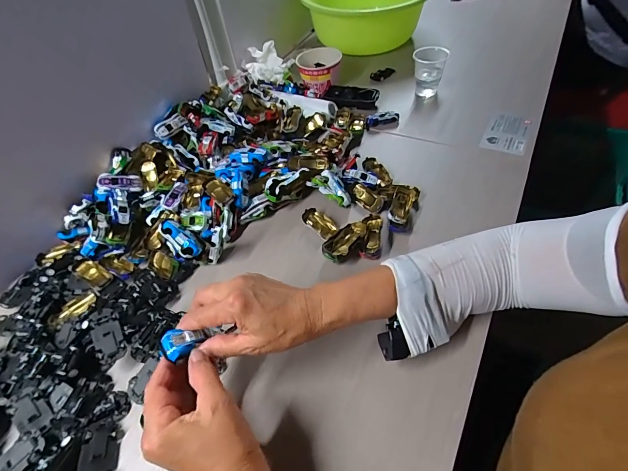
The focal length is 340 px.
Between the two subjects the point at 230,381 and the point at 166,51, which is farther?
the point at 166,51

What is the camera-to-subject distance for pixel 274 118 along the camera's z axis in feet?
2.143

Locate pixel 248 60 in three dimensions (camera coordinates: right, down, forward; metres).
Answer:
(-0.142, -0.380, 0.738)

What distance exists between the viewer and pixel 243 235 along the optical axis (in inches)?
20.29

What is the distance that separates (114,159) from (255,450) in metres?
0.495

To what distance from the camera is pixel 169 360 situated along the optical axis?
12.28 inches

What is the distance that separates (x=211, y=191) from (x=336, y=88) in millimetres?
343

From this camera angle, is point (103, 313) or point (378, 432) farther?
point (103, 313)

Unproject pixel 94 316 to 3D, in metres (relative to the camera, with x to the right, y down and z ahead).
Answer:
(-0.259, 0.096, 0.403)

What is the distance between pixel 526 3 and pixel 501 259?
0.740 meters

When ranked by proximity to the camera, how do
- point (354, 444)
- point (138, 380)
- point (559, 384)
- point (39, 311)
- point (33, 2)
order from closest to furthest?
point (559, 384) < point (354, 444) < point (138, 380) < point (39, 311) < point (33, 2)

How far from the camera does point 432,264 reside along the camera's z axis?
35.0 cm

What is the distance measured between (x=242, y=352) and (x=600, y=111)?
1.161m

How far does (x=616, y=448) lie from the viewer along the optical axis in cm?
19.1

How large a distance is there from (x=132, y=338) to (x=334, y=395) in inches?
9.58

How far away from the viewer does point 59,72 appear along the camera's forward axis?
0.661 m

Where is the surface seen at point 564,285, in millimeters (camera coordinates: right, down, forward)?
(216, 43, 294)

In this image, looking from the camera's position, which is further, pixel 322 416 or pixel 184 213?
pixel 184 213

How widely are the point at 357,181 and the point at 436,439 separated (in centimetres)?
35.2

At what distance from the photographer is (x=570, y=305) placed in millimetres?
312

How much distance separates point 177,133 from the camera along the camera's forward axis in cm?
62.0

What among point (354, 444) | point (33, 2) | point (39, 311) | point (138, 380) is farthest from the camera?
point (33, 2)

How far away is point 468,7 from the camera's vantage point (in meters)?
0.774
